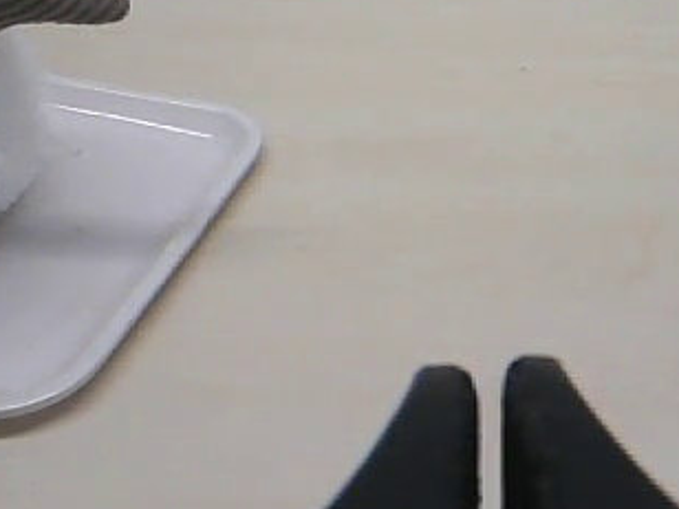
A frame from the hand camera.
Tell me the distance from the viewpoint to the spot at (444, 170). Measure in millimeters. 471 mm or so.
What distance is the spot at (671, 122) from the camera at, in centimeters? The spot at (671, 122) sits about 50.0 cm away.
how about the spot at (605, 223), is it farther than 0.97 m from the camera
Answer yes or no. no
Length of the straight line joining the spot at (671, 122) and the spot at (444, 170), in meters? Best guess: 0.118 m.
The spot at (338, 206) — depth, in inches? Approximately 17.8 in.
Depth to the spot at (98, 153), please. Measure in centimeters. Looks like 48.3 cm.
